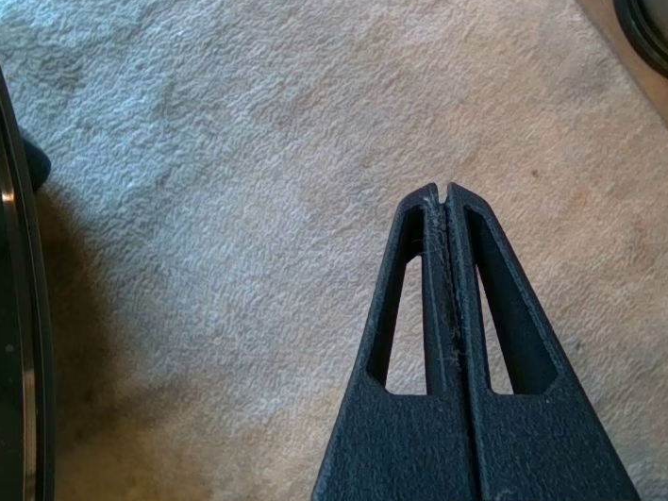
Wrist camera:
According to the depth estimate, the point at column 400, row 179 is 650 mm from the camera.
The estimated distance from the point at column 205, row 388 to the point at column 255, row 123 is 283 mm.
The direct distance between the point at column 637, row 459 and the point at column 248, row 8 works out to 632 mm.
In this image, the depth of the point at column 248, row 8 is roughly 674 mm.
